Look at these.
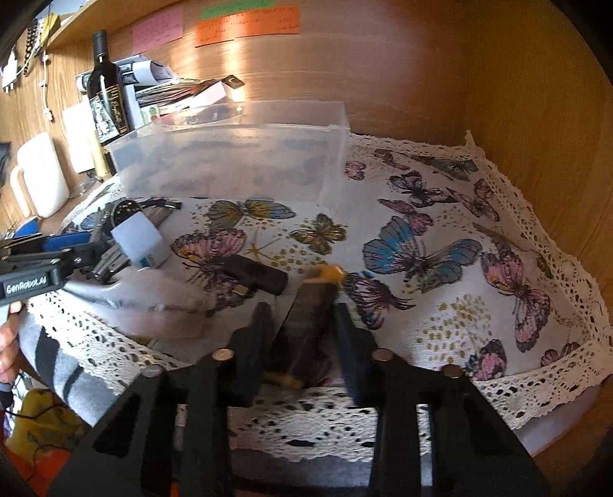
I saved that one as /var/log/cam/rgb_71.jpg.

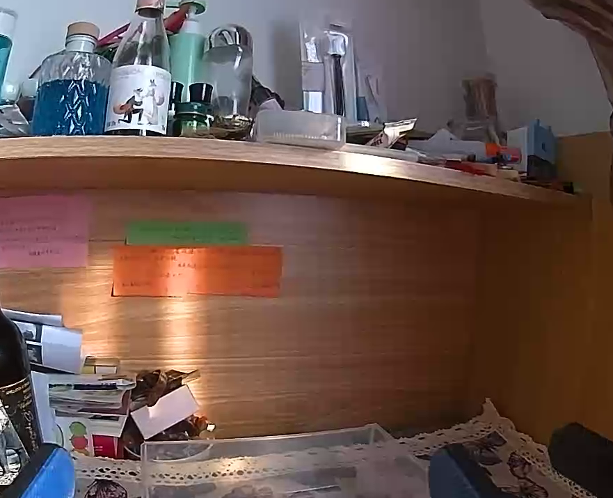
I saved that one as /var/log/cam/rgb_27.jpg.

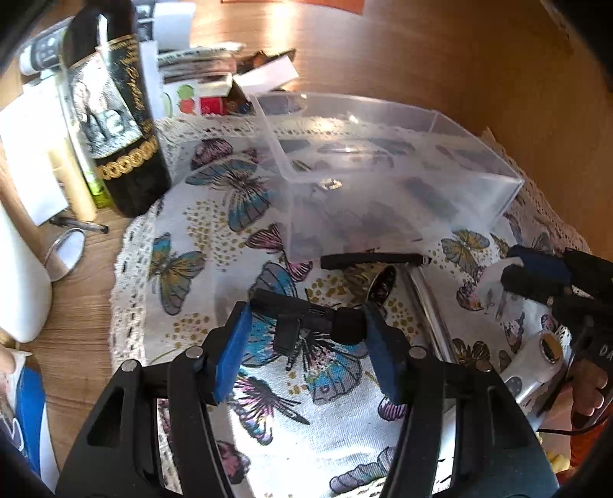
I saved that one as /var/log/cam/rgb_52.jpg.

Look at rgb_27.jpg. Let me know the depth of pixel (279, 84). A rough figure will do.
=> 548 mm
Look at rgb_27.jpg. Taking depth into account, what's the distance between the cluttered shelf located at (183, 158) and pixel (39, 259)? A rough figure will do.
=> 275 mm
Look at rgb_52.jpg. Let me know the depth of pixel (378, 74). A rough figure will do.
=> 309 mm
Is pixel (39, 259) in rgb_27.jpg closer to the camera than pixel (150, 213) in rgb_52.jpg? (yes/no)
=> no
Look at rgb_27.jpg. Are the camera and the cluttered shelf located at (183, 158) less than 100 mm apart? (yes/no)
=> no
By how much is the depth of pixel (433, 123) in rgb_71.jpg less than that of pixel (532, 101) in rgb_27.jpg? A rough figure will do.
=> 228 mm
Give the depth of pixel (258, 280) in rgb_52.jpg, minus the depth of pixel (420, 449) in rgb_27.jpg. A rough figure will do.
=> -371 mm
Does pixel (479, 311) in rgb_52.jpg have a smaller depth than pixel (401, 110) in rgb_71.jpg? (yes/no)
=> yes
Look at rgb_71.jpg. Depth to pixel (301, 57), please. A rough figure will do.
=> 313 mm
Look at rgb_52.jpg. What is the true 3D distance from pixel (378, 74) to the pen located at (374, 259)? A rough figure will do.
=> 348 mm
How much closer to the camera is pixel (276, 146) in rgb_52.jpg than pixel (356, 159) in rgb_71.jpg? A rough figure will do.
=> 174 mm
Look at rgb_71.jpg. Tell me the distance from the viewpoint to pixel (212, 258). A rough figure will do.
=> 159 mm
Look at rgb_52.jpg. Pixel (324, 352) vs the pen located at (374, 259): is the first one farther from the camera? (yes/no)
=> no
